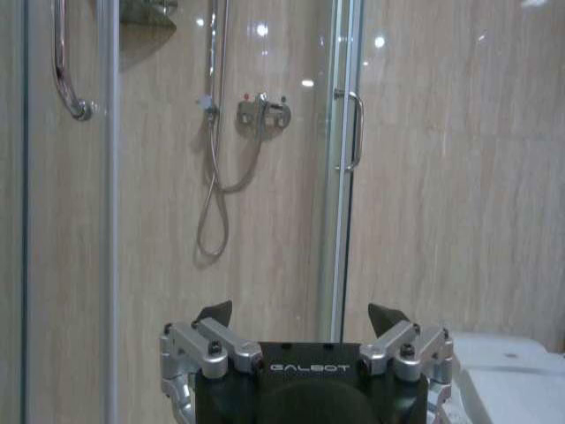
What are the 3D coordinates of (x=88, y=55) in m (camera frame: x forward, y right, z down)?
(0.929, -0.649, -0.389)

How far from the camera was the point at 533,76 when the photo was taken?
1171 millimetres

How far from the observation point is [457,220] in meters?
1.186

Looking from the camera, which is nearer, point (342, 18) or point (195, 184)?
point (342, 18)

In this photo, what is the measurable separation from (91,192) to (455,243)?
4.573 ft

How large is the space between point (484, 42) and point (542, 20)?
23.6cm

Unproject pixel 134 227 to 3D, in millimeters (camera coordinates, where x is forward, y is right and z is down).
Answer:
(1121, -600, 39)

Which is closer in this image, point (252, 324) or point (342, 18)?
point (342, 18)

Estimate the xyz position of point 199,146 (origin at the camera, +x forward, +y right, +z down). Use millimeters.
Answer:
(1130, -345, -202)

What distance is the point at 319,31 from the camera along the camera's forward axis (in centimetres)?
115.5

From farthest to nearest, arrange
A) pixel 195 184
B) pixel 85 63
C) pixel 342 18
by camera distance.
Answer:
pixel 195 184 > pixel 85 63 > pixel 342 18

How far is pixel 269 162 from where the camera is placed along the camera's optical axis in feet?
3.767

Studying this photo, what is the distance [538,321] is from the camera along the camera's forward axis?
1211 mm

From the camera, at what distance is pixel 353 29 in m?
0.755

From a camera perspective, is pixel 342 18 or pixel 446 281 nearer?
pixel 342 18

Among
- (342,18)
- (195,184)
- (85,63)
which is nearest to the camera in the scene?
(342,18)

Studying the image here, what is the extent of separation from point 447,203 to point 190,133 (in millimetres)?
1064

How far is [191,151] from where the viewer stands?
1.129m

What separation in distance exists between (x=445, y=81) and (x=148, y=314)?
1384mm

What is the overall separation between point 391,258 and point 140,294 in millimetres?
1014

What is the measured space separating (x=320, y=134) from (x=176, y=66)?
23.65 inches

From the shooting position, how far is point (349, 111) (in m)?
0.754

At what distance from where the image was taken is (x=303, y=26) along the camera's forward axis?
1153 mm
